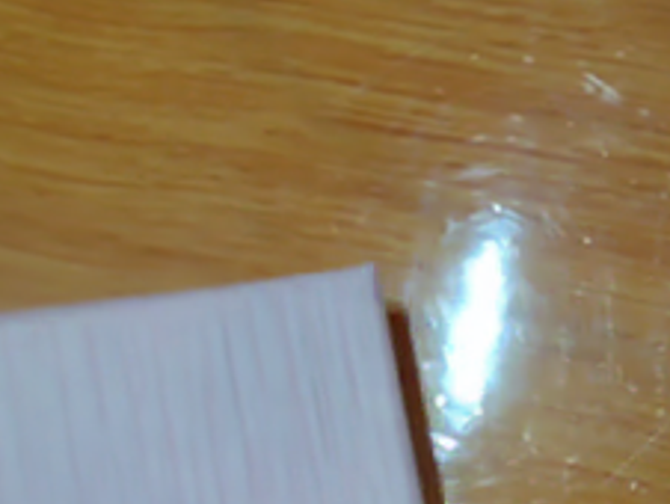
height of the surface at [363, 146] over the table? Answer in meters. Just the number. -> 0.000
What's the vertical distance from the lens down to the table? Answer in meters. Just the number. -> 0.237
